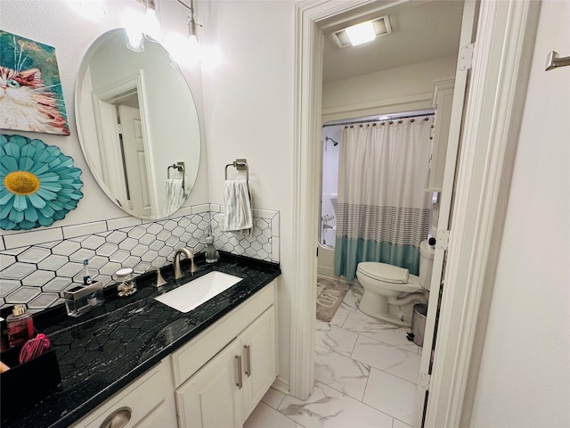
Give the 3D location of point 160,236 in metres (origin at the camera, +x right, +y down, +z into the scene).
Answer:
(-0.71, 0.13, 1.27)

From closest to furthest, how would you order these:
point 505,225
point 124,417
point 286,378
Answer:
point 124,417, point 505,225, point 286,378

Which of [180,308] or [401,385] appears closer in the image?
[180,308]

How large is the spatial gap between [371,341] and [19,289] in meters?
2.19

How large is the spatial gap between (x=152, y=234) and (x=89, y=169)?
1.38ft

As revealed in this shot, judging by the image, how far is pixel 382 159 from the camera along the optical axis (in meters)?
2.48

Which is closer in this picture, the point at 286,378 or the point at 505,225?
the point at 505,225

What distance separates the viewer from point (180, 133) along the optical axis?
4.39 ft

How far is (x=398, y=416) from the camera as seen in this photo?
51.3 inches

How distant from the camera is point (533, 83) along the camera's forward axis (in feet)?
2.35

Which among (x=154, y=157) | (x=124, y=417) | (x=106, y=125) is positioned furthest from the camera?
(x=154, y=157)

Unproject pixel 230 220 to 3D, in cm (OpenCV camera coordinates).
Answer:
(-32, 4, 131)

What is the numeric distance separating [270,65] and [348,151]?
1728 mm

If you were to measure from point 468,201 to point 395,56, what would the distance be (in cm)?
172

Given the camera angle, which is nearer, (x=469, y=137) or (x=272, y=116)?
(x=469, y=137)

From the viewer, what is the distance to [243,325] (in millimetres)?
1078

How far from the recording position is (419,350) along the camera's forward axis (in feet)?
5.89

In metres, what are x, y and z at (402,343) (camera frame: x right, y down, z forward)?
(0.99, 1.10, 1.87)

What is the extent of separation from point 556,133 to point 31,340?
5.04 feet

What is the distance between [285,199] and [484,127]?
873 millimetres

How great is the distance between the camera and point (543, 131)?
628 mm

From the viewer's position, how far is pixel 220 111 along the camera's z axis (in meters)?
1.38

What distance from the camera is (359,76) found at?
2.28 meters
